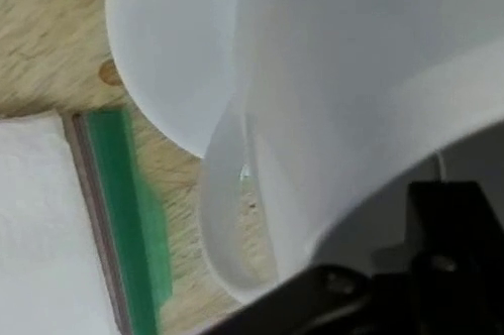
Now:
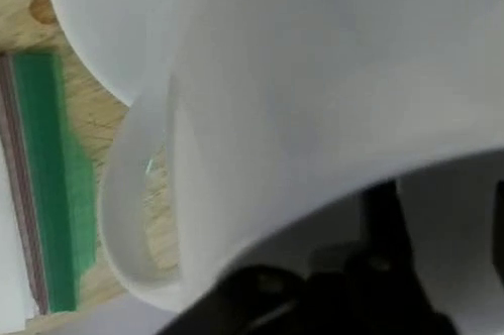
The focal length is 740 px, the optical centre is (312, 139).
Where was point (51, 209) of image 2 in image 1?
[129, 248]
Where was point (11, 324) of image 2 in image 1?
out of view
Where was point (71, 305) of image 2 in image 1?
out of view
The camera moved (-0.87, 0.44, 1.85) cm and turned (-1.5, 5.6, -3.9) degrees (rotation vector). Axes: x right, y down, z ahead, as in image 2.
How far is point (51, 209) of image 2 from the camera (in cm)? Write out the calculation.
Match in image 1: (129, 248)
Lens distortion: small
Corrected for the turn = (129, 248) rotated by (1.5, -5.6, 3.9) degrees = (44, 216)
Shift in x = 44 - 51 = -7 px, too small to triangulate
Depth ~ 27.6 cm
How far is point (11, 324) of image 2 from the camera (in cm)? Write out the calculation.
Match in image 1: out of view, so can't triangulate
Depth ~ 32.5 cm
